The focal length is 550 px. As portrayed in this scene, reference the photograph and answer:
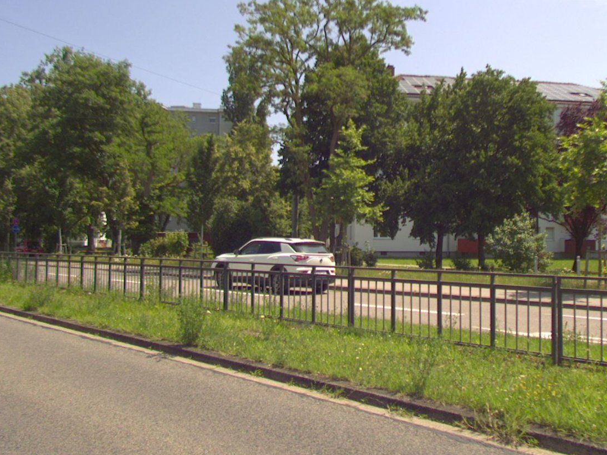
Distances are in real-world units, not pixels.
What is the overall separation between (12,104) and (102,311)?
56086 millimetres

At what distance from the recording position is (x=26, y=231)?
58867 mm

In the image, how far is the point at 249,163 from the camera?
4488cm

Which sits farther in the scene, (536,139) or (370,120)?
(370,120)

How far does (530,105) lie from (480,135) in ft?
12.5

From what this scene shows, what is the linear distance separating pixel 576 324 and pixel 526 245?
43.1 ft

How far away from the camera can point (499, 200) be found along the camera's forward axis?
88.6 feet

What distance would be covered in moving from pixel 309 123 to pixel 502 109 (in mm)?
11262

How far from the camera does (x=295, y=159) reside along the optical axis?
2834cm

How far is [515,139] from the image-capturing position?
2492 centimetres

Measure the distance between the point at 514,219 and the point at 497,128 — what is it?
573 cm

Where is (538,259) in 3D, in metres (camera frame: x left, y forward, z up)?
(-9.92, 22.68, -1.30)

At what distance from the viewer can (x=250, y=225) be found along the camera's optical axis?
108 ft

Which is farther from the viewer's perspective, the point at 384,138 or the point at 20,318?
the point at 384,138

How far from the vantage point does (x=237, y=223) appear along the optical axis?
33004 mm

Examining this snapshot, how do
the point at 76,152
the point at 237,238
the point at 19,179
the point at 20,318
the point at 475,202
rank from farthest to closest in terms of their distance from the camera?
the point at 19,179 → the point at 76,152 → the point at 237,238 → the point at 475,202 → the point at 20,318

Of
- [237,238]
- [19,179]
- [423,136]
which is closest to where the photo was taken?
[423,136]

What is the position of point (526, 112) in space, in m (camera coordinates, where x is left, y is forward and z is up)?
(-10.56, 25.42, 5.30)

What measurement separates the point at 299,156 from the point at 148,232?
67.0ft

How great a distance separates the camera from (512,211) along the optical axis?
83.4 ft

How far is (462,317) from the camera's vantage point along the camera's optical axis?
10.8 m

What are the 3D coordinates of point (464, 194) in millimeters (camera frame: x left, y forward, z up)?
(-7735, 25892, 1543)
